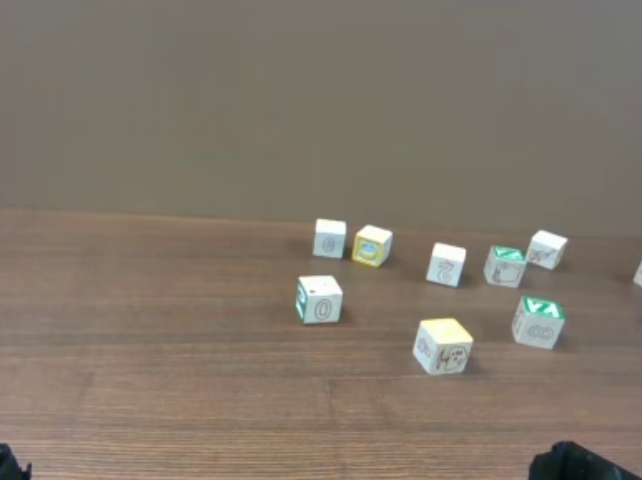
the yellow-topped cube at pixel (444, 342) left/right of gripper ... Right
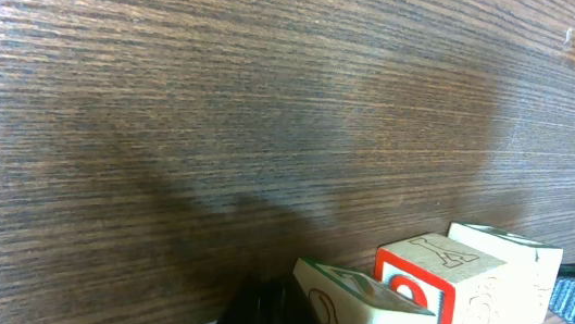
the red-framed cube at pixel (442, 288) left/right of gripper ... Right
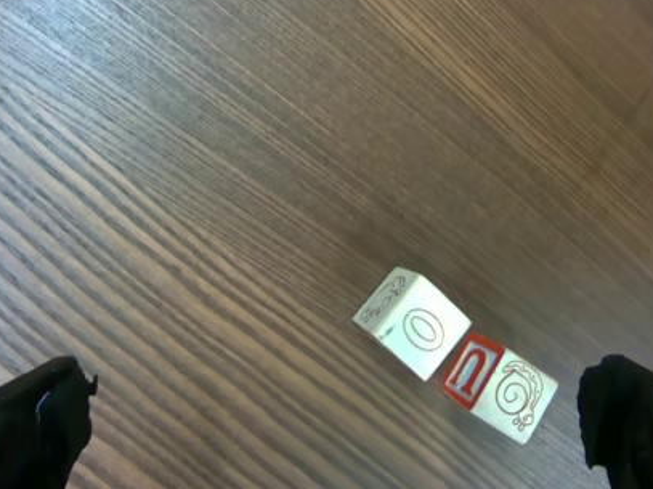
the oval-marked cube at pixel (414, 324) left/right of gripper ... Right
